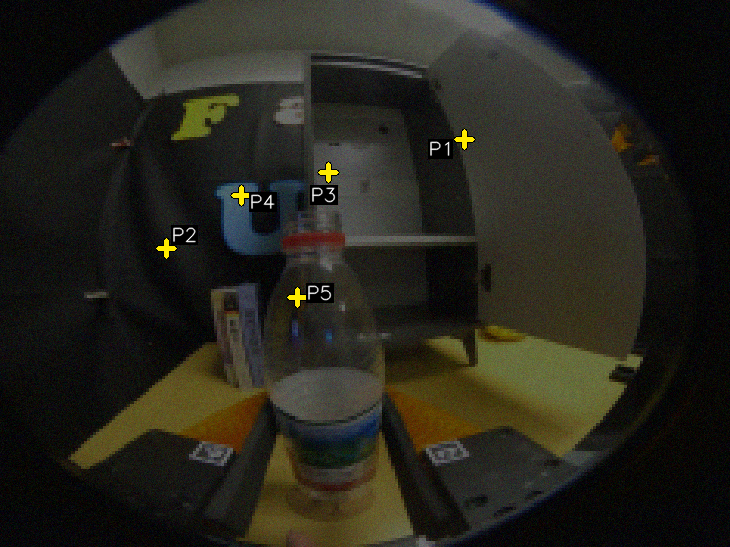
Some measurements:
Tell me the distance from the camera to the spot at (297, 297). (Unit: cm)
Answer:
9.8 cm
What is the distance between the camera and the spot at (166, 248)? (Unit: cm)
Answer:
64.2 cm
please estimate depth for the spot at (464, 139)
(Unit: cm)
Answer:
45.0 cm
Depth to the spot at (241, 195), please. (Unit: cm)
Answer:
73.2 cm
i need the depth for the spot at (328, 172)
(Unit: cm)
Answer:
65.5 cm
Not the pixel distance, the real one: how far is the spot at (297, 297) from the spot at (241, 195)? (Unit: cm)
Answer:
81.6 cm
